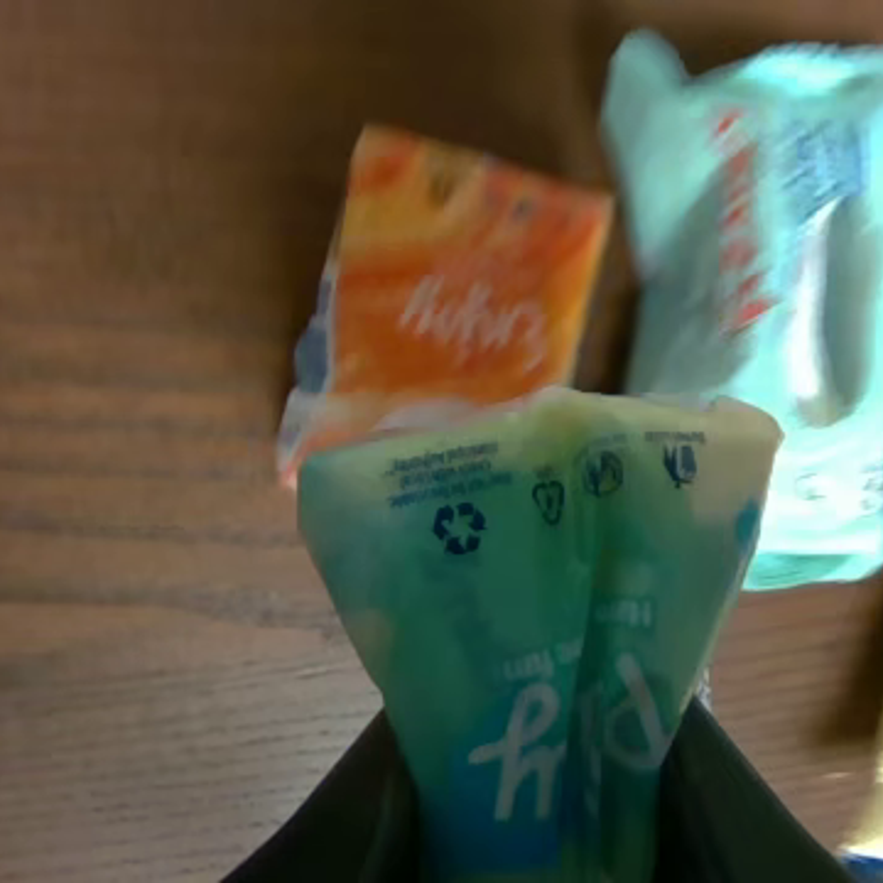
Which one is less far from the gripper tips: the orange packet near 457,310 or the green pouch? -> The green pouch.
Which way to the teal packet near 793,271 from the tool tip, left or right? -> Right.
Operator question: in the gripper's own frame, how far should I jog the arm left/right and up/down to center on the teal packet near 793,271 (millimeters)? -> 51 mm right / 35 mm up.
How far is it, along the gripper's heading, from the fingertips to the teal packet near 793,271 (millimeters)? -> Roughly 81 mm.
